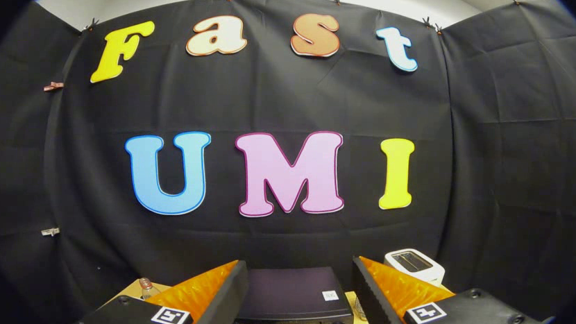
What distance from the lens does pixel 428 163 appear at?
0.792 metres

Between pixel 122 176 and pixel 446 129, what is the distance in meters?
1.310

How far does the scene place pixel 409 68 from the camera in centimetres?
81.2

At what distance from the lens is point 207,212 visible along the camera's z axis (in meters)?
0.686

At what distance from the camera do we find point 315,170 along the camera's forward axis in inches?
28.36

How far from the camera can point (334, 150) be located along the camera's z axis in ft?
2.394

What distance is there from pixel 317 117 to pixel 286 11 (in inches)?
20.61

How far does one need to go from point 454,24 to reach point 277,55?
1.113 m

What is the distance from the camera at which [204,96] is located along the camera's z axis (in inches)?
26.83

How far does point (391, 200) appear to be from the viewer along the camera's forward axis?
0.756m

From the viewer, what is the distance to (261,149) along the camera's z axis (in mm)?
700

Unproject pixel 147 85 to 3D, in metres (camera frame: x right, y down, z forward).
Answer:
(-0.502, -0.309, 0.653)

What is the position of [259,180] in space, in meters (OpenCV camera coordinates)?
(-0.088, 0.066, 0.700)

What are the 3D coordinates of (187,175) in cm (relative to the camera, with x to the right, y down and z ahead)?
(-32.2, 4.7, 67.9)

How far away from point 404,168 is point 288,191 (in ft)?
1.444

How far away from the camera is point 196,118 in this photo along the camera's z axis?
2.231 feet

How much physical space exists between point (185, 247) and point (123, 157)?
419 mm

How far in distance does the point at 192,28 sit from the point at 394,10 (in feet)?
3.396
